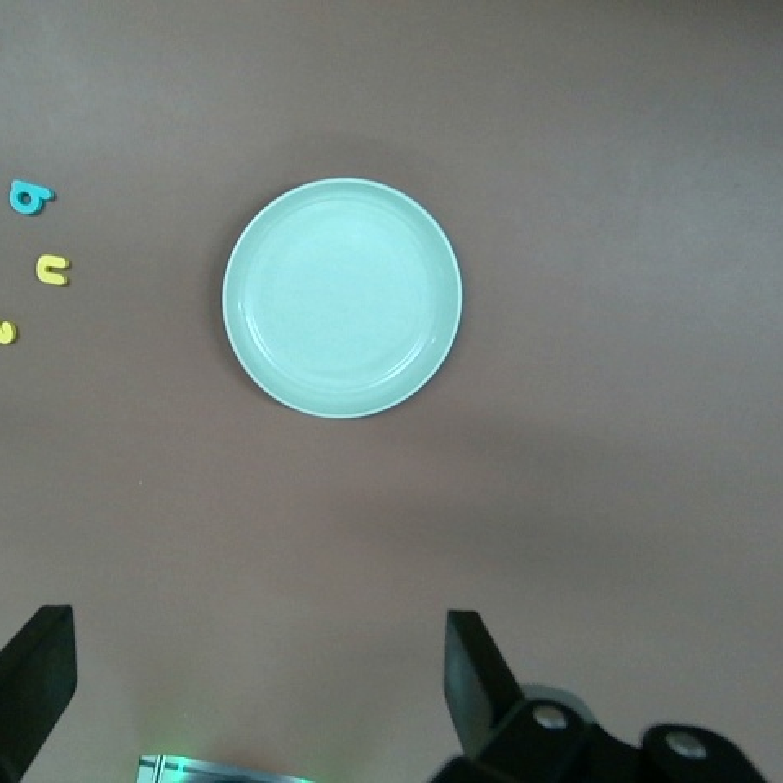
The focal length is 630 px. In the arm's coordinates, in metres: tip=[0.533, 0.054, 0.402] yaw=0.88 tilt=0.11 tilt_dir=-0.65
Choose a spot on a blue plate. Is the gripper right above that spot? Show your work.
Blue plate: at (341, 281)
Spot straight below the gripper: (288, 361)
Error right in the image ≈ 0.046 m
Error up in the image ≈ 0.068 m
Image right, in the arm's axes = (cos(yaw), sin(yaw)) = (cos(0.88), sin(0.88)) = (0.637, 0.771)
Image up, in the arm's axes = (-sin(yaw), cos(yaw)) = (-0.771, 0.637)
Move = error right × image right + error up × image up = 0.046 × (0.637, 0.771) + 0.068 × (-0.771, 0.637) = (-0.023, 0.079) m
Target = tip + move = (0.533, 0.054) + (-0.023, 0.079) = (0.510, 0.133) m
Length of the move = √((-0.023)² + 0.079²) = 0.082 m
Lined up (within 0.02 m)? 0.082 ≥ 0.02, so no
